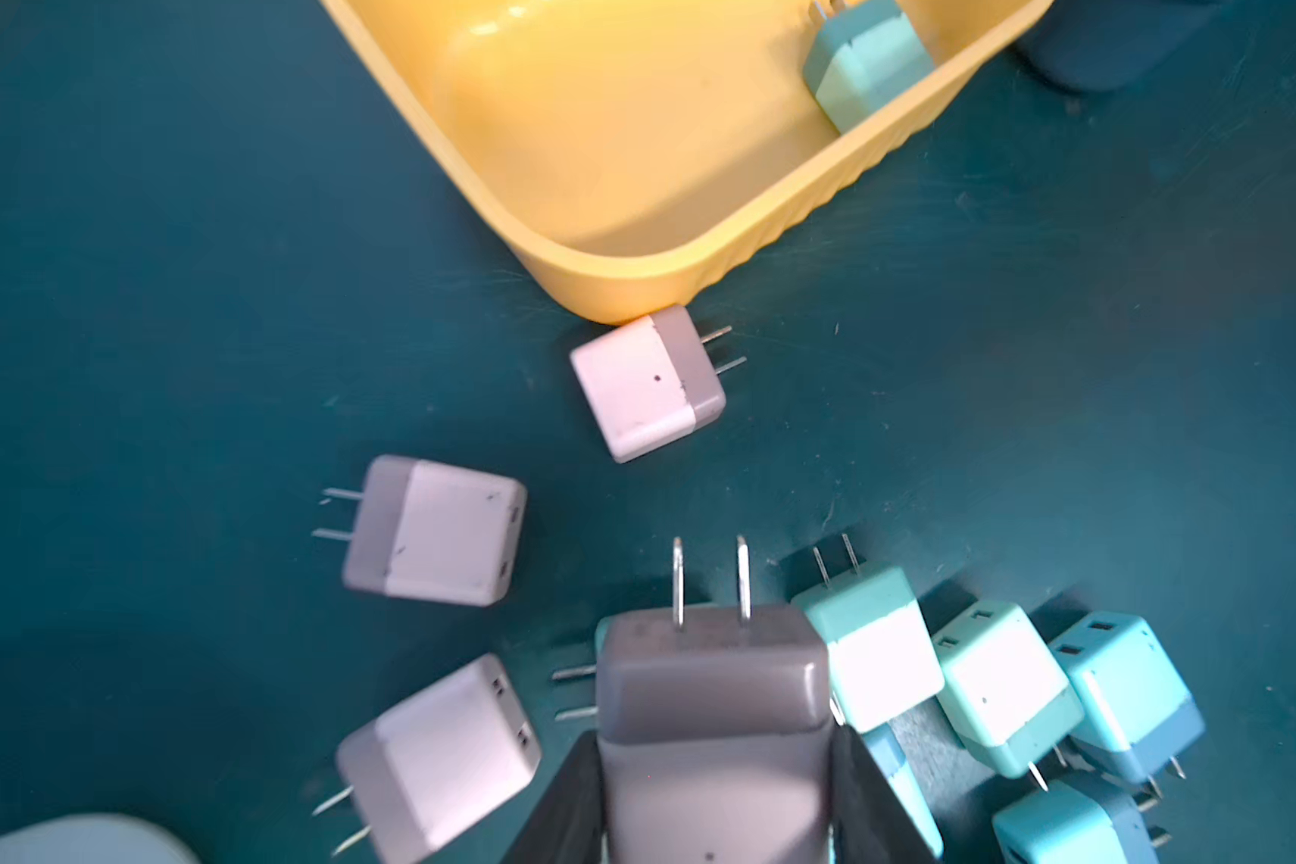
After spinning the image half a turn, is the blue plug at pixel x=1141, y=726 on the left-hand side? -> Yes.
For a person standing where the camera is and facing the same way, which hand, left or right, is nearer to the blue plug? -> Right.
